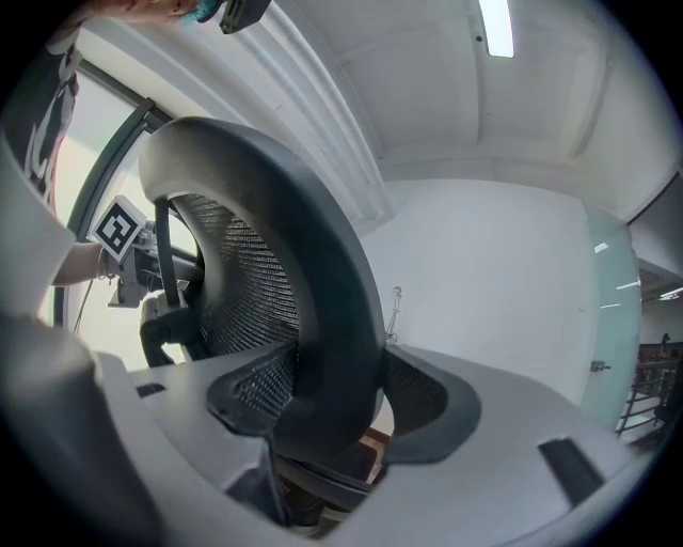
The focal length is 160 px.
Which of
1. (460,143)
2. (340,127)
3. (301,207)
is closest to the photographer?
(301,207)

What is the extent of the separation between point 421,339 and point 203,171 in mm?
1307

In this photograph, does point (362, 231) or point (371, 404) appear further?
point (362, 231)

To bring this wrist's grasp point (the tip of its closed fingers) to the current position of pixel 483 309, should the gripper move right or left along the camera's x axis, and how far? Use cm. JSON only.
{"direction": "right", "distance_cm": 100.4}

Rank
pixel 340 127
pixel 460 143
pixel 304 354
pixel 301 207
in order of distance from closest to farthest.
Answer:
1. pixel 301 207
2. pixel 304 354
3. pixel 340 127
4. pixel 460 143

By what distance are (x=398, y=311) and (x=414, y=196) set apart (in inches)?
45.67

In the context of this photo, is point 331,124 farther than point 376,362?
Yes

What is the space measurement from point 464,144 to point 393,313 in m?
2.232

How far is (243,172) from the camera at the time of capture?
67 mm

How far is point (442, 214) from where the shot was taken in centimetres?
128.0

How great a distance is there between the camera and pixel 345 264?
77mm

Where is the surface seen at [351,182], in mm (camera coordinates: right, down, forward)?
(79, -710, 1213)

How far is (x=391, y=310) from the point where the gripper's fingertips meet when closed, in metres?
1.227

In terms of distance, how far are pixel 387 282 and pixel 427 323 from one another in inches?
17.84

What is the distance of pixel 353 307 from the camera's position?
8.0cm

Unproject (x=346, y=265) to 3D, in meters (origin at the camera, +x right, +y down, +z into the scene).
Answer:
(0.002, -0.002, 0.077)

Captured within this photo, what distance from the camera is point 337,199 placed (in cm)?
151.7

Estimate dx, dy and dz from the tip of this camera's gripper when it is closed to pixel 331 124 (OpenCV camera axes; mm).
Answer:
(-54, -903, 648)

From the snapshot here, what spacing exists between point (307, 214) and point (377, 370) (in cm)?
9.3

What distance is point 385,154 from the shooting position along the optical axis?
6.501ft

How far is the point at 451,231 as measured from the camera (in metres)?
1.191

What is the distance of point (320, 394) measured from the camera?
8.7 centimetres

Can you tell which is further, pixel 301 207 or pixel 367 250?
pixel 367 250

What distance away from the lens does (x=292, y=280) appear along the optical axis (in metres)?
0.088

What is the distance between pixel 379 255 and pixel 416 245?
1.138ft

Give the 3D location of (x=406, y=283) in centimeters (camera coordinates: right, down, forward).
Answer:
(52.0, 11.3, 125.2)

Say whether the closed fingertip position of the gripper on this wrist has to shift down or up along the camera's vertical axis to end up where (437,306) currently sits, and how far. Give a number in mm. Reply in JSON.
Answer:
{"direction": "down", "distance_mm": 216}
